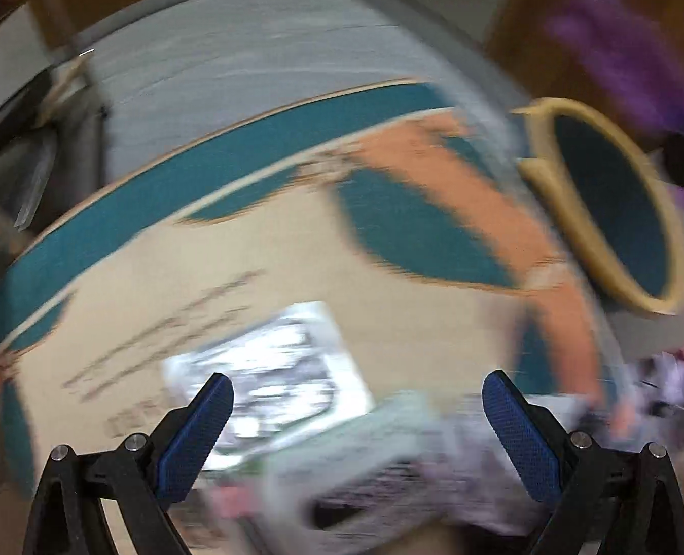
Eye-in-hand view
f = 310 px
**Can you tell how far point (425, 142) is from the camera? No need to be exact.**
It's roughly 224 mm from the lens.

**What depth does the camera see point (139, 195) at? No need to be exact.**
About 192 mm.

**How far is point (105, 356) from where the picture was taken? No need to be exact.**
It's about 156 mm away.

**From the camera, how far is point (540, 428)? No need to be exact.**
Close to 67 mm.

